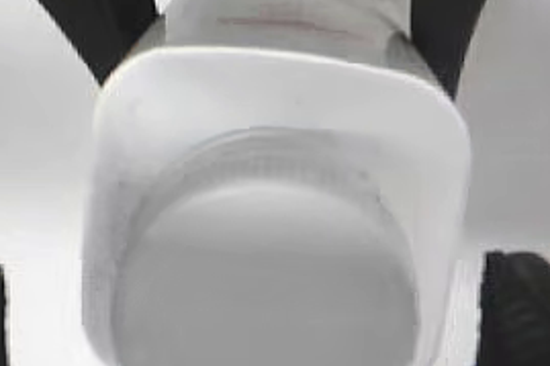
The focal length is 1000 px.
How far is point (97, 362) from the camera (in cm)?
26.1
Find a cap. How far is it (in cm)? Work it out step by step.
Position in the image: (260, 313)
Edges: (115, 293), (416, 293)
Apparent span = 416 − 115 = 301 px
True span ≈ 3.7 cm
Depth = focal length × true span ÷ apparent span = 1000 × 3.7 ÷ 301 = 12.3 cm
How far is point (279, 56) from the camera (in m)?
0.147
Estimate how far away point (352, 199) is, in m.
0.125
